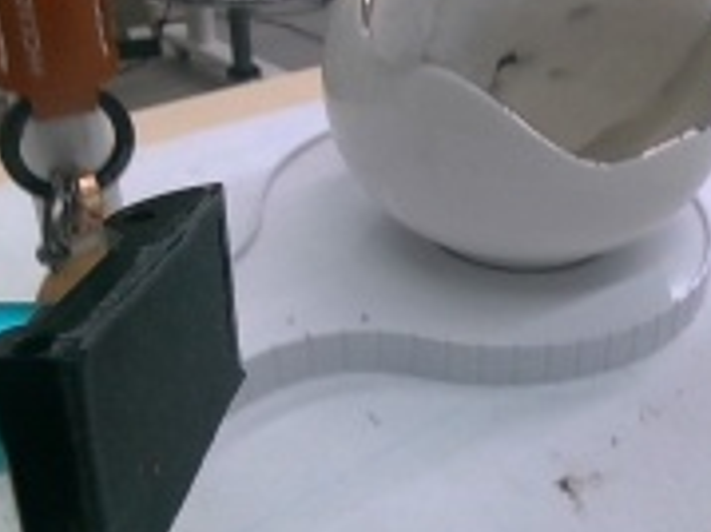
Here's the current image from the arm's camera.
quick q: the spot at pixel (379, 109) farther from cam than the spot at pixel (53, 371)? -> yes
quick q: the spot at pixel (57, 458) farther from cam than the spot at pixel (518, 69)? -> no
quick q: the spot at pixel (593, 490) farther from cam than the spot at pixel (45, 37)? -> yes
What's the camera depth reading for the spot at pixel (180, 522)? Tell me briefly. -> The camera is separated from the spot at pixel (180, 522) by 0.226 meters.
